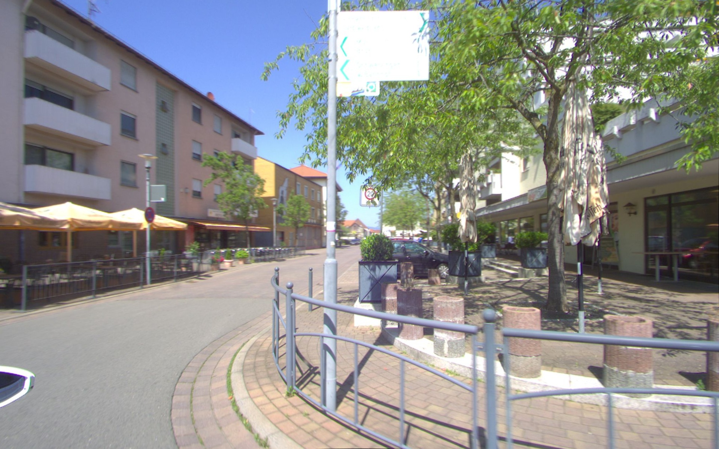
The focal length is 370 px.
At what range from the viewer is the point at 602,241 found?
498 centimetres

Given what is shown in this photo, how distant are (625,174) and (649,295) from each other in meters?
3.25

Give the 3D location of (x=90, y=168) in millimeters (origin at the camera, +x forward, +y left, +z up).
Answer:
(19848, 14559, 3265)

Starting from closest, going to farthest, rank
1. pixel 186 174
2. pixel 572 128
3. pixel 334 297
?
1. pixel 572 128
2. pixel 334 297
3. pixel 186 174

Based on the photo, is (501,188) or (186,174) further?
(186,174)

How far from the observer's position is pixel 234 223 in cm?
3365

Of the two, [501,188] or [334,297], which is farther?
[501,188]

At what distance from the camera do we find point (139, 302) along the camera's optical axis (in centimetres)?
955

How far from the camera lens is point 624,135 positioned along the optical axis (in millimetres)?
12795

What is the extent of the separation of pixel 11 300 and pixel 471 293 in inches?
454

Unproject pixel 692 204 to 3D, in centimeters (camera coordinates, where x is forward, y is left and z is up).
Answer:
(1001, -905, 70)

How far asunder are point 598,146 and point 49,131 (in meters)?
21.7

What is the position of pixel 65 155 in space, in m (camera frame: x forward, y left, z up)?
(19.12, 15.32, 3.77)

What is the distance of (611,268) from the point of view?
1353 cm

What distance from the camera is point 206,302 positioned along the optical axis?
9.24m

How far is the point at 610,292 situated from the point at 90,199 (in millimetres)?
22757

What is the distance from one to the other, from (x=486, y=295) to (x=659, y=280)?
547 centimetres

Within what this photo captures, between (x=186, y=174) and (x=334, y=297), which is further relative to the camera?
(x=186, y=174)

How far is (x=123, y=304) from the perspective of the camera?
9.26m

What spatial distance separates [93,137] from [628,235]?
24.0m

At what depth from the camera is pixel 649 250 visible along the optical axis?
38.5 feet

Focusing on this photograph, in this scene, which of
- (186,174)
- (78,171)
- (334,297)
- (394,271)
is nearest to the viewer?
(394,271)

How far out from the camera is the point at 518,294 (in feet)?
27.2
